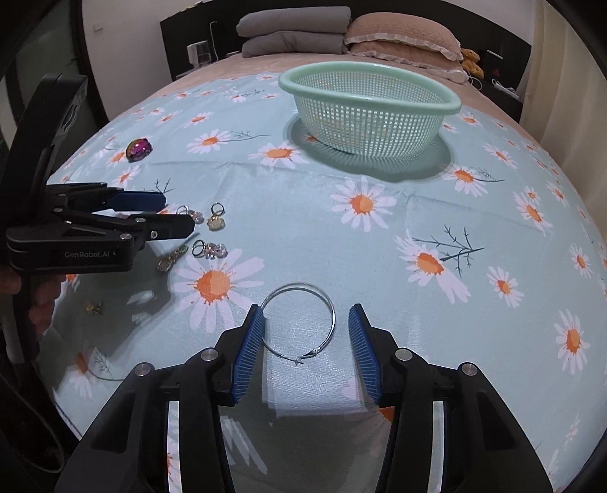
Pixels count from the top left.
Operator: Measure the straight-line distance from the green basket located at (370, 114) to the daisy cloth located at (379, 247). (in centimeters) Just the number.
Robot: 10.8
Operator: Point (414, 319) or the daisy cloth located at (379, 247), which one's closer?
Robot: point (414, 319)
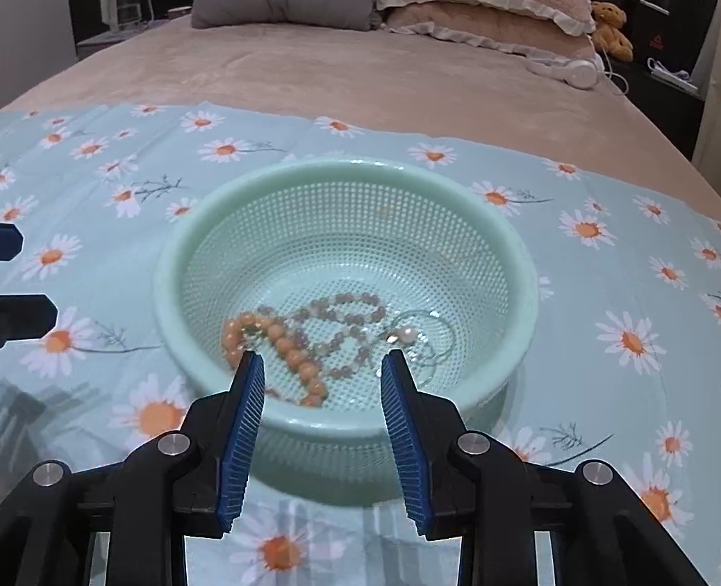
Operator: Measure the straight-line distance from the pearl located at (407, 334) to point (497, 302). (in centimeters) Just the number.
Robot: 6.8
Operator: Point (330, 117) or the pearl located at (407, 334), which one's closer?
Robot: pearl located at (407, 334)
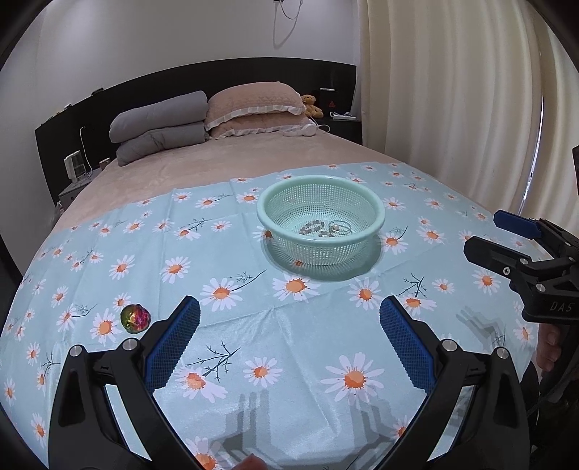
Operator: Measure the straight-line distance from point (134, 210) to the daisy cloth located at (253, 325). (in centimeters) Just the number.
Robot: 49.7
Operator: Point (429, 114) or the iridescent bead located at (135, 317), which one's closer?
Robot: iridescent bead located at (135, 317)
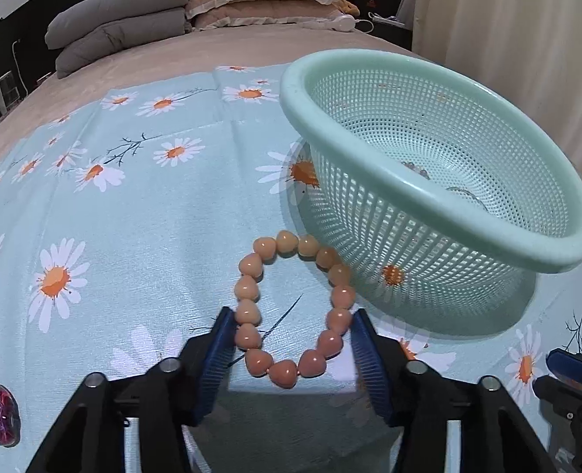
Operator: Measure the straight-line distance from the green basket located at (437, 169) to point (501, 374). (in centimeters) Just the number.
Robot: 16.5
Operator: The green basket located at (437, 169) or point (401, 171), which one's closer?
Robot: point (401, 171)
